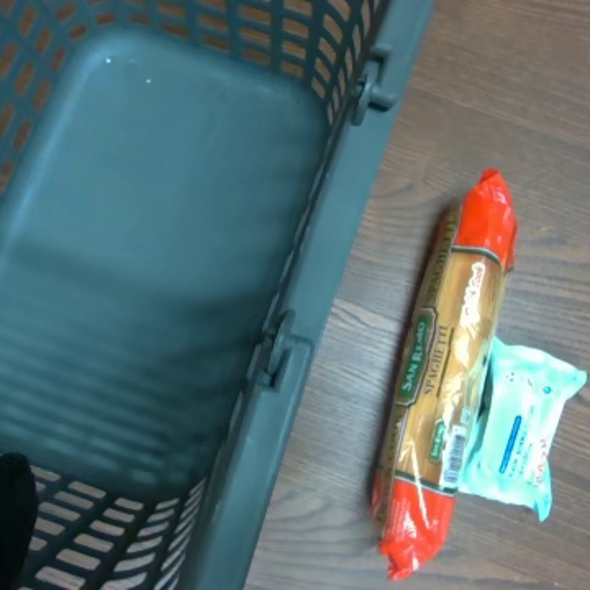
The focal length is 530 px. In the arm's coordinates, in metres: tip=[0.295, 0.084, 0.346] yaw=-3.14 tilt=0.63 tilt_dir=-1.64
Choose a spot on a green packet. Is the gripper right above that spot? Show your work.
Green packet: at (531, 384)
Spot straight below the gripper: (283, 410)
Offset right in the image ≈ 0.197 m
Offset up in the image ≈ 0.024 m
Image right, in the arm's axes = (cos(yaw), sin(yaw)) = (cos(-3.14), sin(-3.14)) = (-1.000, -0.002)
Image up, in the arm's axes = (-sin(yaw), cos(yaw)) = (0.002, -1.000)
Move = offset right * image right + offset up * image up = 0.197 * (-1.000, -0.002) + 0.024 * (0.002, -1.000) = (-0.197, -0.024) m
New position = tip + move = (0.295, 0.084) + (-0.197, -0.024) = (0.098, 0.060) m
Length of the move = sqrt((-0.197)^2 + (-0.024)^2) = 0.198 m
Lined up (within 0.02 m)? 0.198 >= 0.02, so no
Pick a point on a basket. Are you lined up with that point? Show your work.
Basket: at (81, 169)
Spot straight below the gripper: (283, 410)
Offset right in the image ≈ -0.173 m
Offset up in the image ≈ 0.194 m
Image right, in the arm's axes = (cos(yaw), sin(yaw)) = (cos(-3.14), sin(-3.14)) = (-1.000, -0.002)
Image up, in the arm's axes = (-sin(yaw), cos(yaw)) = (0.002, -1.000)
Move = offset right * image right + offset up * image up = -0.173 * (-1.000, -0.002) + 0.194 * (0.002, -1.000) = (0.173, -0.194) m
New position = tip + move = (0.295, 0.084) + (0.173, -0.194) = (0.468, -0.110) m
Length of the move = sqrt(0.173^2 + (-0.194)^2) = 0.260 m
Lined up (within 0.02 m)? 0.260 >= 0.02, so no
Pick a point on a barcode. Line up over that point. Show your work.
Barcode: at (456, 456)
Spot straight below the gripper: (283, 410)
Offset right in the image ≈ 0.126 m
Offset up in the image ≈ -0.029 m
Image right, in the arm's axes = (cos(yaw), sin(yaw)) = (cos(-3.14), sin(-3.14)) = (-1.000, -0.002)
Image up, in the arm's axes = (-sin(yaw), cos(yaw)) = (0.002, -1.000)
Move = offset right * image right + offset up * image up = 0.126 * (-1.000, -0.002) + (-0.029) * (0.002, -1.000) = (-0.126, 0.029) m
New position = tip + move = (0.295, 0.084) + (-0.126, 0.029) = (0.169, 0.113) m
Length of the move = sqrt((-0.126)^2 + 0.029^2) = 0.129 m
Lined up before the move (within 0.02 m)? 0.129 >= 0.02, so no
